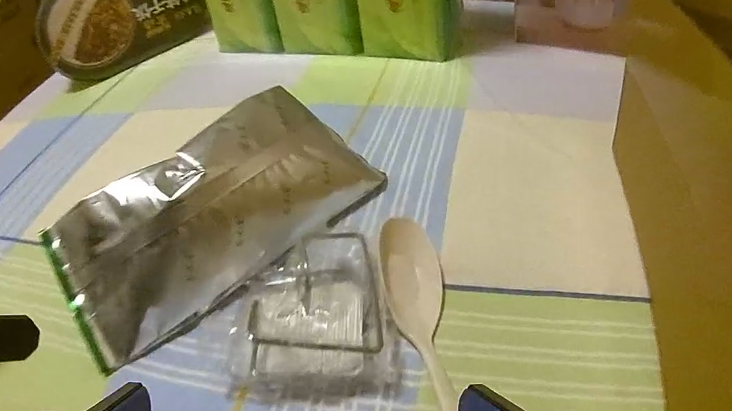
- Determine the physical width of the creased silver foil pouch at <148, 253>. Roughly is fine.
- 7 cm
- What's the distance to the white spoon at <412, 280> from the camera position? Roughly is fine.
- 25 cm
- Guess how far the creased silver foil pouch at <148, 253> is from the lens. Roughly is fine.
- 24 cm
